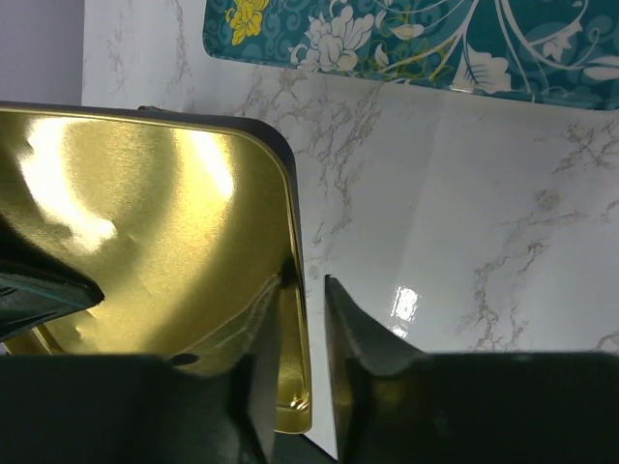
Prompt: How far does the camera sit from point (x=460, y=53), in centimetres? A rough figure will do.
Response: 25

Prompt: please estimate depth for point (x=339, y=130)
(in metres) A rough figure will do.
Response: 0.32

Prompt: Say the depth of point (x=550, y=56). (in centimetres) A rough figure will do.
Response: 22

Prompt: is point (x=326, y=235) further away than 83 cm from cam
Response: No

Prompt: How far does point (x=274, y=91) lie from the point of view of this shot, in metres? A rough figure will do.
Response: 0.36

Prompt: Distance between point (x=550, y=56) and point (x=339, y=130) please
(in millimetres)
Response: 153

